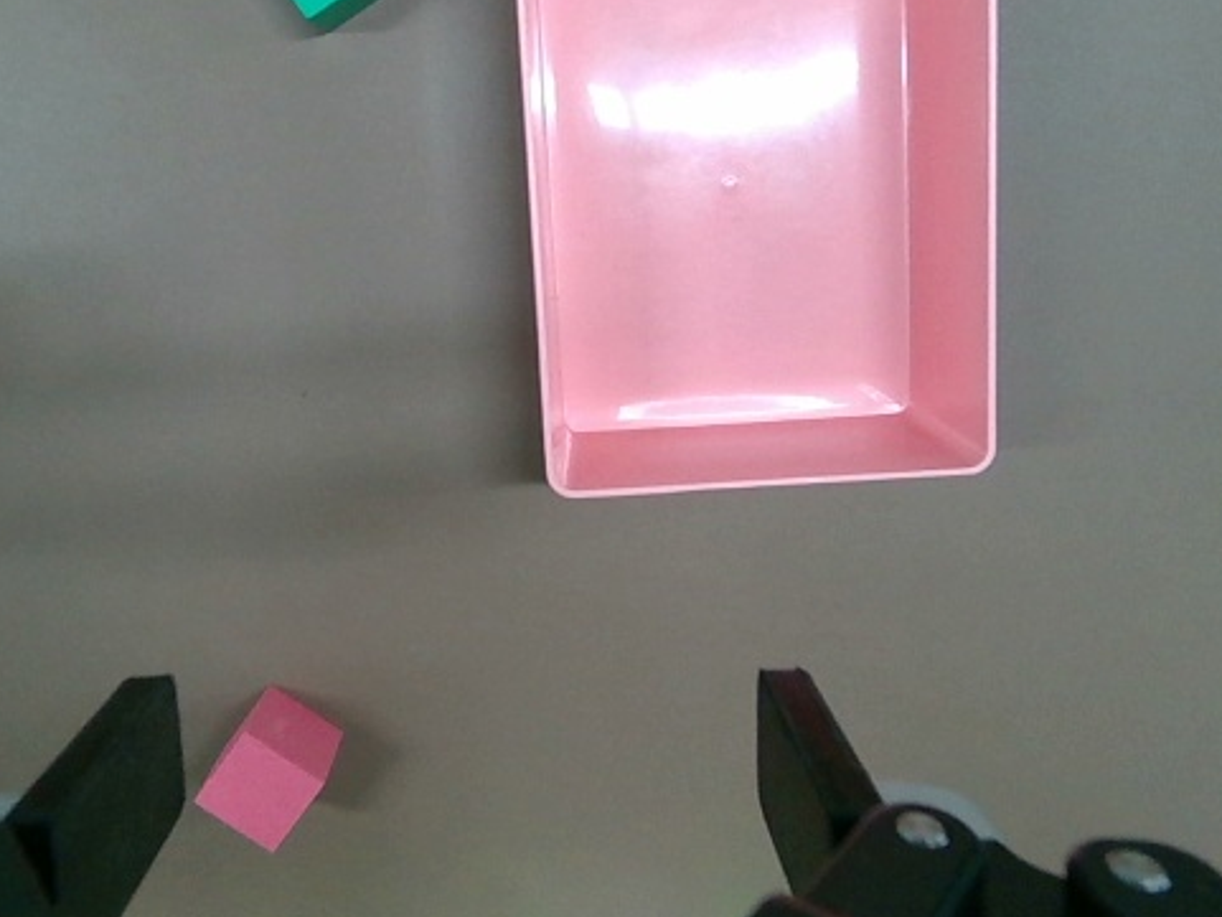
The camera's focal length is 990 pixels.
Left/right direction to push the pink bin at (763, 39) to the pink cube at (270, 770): left.
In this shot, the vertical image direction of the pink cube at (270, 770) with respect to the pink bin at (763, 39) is down.
